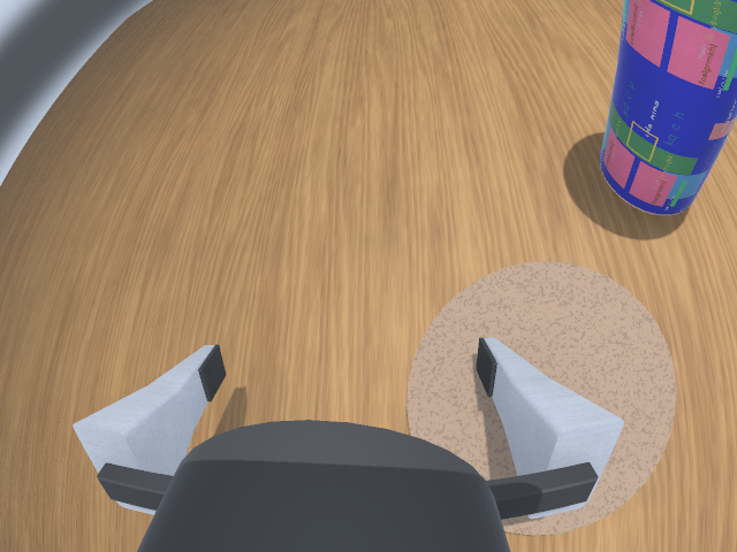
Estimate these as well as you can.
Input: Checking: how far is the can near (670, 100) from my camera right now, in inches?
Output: About 3.4 inches.
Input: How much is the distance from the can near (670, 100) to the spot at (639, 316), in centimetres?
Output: About 8.0 centimetres.
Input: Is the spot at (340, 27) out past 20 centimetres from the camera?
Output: Yes.
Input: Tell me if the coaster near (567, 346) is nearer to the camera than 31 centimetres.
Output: Yes.
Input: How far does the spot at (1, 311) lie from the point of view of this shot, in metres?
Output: About 0.305 metres.
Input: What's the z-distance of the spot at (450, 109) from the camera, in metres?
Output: About 0.202 metres.
